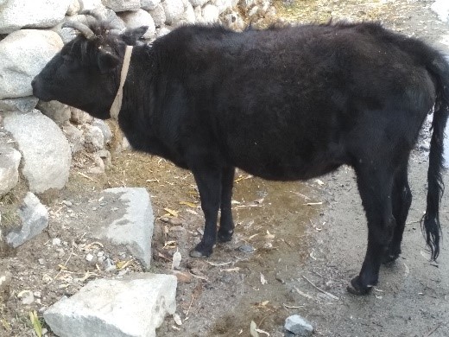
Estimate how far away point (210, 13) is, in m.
8.48
